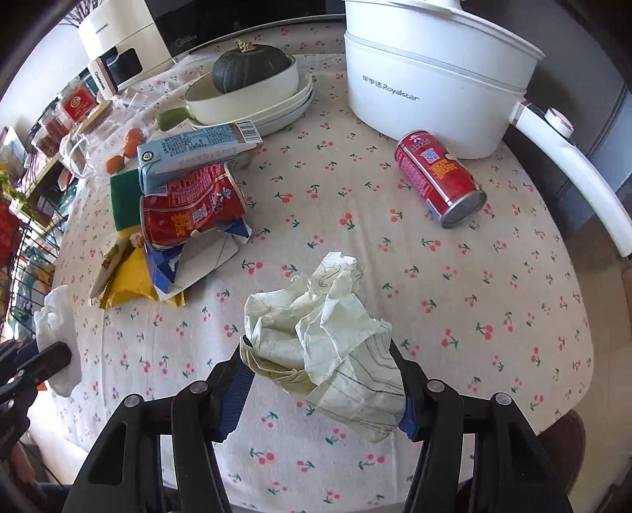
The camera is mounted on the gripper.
Which is further into the scene, pixel (385,140) or pixel (263,256)? Tell me briefly. -> For pixel (385,140) versus pixel (263,256), the deeper object is pixel (385,140).
Distance, pixel (202,109) to pixel (323,300)? (in millimeters) Tell me briefly. -> Pixel (323,300) lies at a distance from pixel (202,109) of about 262 millimetres.
Distance between pixel (460,358) and pixel (310,218) please
(in millimeters) Tell me briefly. -> The distance from pixel (460,358) to pixel (310,218) is 167 millimetres.
In this image, which is closer: pixel (310,218) or pixel (323,300)? Tell me briefly. -> Of pixel (310,218) and pixel (323,300), the lower depth value goes to pixel (323,300).
Could you check which is nearer to the camera, pixel (460,358) or pixel (473,270)? Tell me briefly. -> Between pixel (473,270) and pixel (460,358), the nearer to the camera turns out to be pixel (460,358).
Does pixel (202,109) sit beyond the 500 millimetres mark from the camera? -> no
